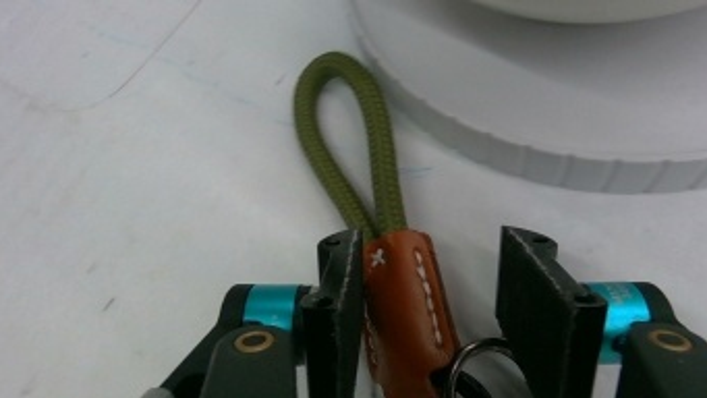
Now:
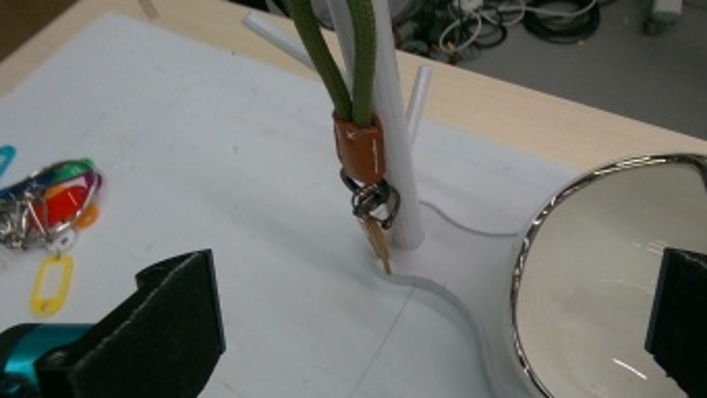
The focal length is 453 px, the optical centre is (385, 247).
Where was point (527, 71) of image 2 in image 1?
out of view
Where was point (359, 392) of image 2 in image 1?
[157, 60]
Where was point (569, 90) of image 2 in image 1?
out of view
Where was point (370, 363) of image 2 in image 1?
[181, 22]
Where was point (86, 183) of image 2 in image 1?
out of view
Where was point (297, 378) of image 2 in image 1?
[77, 51]
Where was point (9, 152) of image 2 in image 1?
out of view
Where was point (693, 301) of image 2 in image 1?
on the gripper
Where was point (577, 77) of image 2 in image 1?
out of view
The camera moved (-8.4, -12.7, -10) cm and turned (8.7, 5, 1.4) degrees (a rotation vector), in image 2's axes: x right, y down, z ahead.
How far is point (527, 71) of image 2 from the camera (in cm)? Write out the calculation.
Same point in image 1: out of view, so can't triangulate
Depth by eye ~ 125.5 cm
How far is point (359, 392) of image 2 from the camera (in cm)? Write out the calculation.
Same point in image 1: (157, 60)
Lens distortion: small
With the camera's turn undone = (157, 60) rotated by (-8.7, -5, -1.4) degrees = (114, 135)
Disparity in y = 135 - 392 = -257 px
Pixels from centre = 135 - 247 = -112 px
Depth = (focal length * move down - pixels from centre * move ahead) / disparity = (453 * (-12.7) - (-112) * (-10)) / (-257) = (-5753.1 - 1120) / (-257) = -6873.1 / (-257) = 26.7 cm
